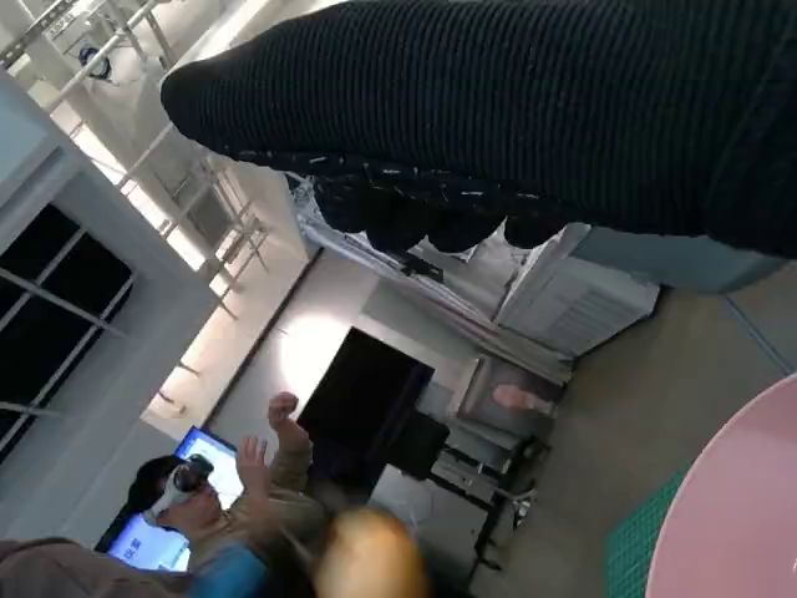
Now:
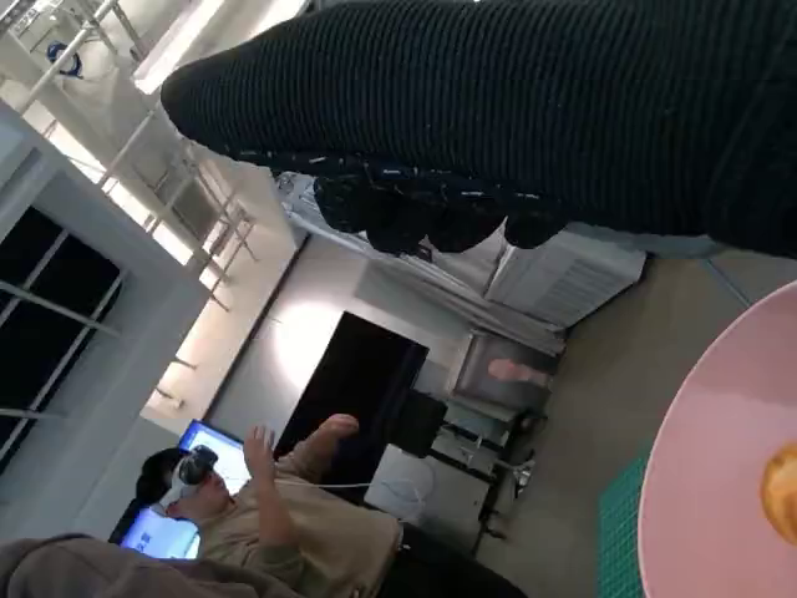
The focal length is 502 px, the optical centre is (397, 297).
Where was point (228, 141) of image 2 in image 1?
on the gripper
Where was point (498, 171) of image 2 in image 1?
on the gripper
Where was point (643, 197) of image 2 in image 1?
on the gripper
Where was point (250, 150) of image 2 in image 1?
on the gripper
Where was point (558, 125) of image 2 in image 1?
on the gripper
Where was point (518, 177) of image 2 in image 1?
on the gripper
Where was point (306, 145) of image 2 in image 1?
on the gripper
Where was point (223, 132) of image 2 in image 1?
on the gripper
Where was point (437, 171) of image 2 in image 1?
on the gripper
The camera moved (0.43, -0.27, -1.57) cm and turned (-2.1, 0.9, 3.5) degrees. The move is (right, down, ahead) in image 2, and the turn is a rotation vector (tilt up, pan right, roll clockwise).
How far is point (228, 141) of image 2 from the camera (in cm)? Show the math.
Match in image 1: it moves with the camera, so can't triangulate
Depth ≈ 8.4 cm
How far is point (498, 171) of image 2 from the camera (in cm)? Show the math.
Match in image 1: it moves with the camera, so can't triangulate
Depth ≈ 6.9 cm
